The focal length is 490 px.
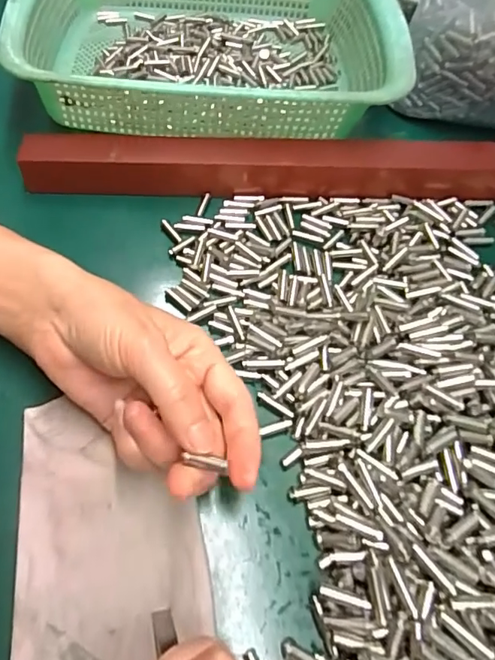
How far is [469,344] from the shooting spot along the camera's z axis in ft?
1.035

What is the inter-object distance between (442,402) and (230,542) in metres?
0.131

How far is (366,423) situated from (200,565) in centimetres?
10.5

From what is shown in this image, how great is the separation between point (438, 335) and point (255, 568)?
155 millimetres

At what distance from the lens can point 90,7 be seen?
0.386m

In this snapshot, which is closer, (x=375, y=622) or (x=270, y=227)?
(x=375, y=622)

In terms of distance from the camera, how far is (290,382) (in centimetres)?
29.9

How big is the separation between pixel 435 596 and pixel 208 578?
9.7cm

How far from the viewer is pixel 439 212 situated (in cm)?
35.8

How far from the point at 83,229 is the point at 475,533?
27.2cm

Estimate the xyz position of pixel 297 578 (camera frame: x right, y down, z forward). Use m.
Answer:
(0.017, 0.102, 0.277)

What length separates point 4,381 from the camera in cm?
28.2

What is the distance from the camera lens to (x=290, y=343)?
0.998 ft

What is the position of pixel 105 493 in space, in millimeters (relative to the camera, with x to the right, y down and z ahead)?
(-74, 73, 271)

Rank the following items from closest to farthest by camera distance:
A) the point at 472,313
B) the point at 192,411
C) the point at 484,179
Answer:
the point at 192,411, the point at 472,313, the point at 484,179

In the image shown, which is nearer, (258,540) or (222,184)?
(258,540)

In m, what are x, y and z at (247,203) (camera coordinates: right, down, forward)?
(-0.001, -0.096, 0.347)

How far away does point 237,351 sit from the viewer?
0.305 meters

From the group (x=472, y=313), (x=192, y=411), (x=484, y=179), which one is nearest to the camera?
(x=192, y=411)

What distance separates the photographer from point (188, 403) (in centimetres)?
22.6

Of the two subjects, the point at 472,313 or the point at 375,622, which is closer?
the point at 375,622

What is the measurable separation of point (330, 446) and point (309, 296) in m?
0.086

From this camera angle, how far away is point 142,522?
10.68 inches
